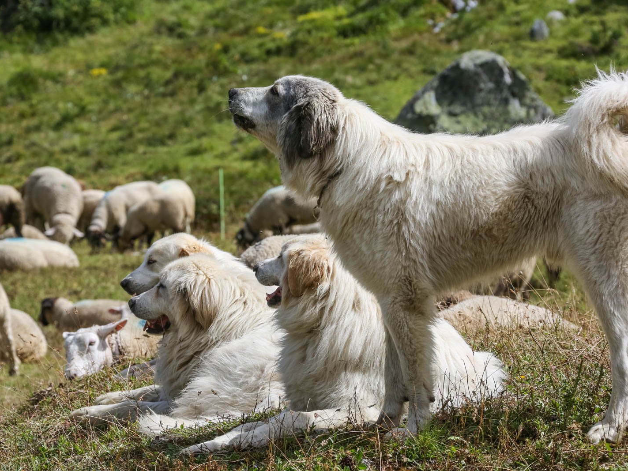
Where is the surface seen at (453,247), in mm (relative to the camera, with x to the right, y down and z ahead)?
(863, 74, 4106)

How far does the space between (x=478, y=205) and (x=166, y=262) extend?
3.46 metres

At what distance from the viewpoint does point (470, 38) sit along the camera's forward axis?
23.1 metres

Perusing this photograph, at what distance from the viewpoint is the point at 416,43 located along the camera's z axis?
2339 centimetres

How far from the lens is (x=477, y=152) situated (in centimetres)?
420

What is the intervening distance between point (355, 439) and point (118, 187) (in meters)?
15.3

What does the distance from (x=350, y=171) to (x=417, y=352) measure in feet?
4.05

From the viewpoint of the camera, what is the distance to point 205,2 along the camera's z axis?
34431mm

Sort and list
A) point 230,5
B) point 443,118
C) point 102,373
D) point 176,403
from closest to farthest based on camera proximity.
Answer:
point 176,403 → point 102,373 → point 443,118 → point 230,5

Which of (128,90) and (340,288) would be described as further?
(128,90)

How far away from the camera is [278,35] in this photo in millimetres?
27272

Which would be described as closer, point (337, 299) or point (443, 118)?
point (337, 299)

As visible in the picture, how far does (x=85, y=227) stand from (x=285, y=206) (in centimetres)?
761

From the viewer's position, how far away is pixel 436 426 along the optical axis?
13.2 ft

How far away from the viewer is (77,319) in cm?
944

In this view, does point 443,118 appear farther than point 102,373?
Yes

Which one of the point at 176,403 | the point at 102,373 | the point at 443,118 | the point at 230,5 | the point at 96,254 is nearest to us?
the point at 176,403

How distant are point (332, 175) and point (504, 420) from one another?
1883mm

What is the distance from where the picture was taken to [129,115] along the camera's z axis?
79.7 ft

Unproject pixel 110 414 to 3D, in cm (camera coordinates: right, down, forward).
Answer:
(-163, 143, 532)

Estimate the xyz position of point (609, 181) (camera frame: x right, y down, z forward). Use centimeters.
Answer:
(168, -31, 377)

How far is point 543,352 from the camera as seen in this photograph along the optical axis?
498cm

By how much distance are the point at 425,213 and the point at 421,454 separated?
1422 mm
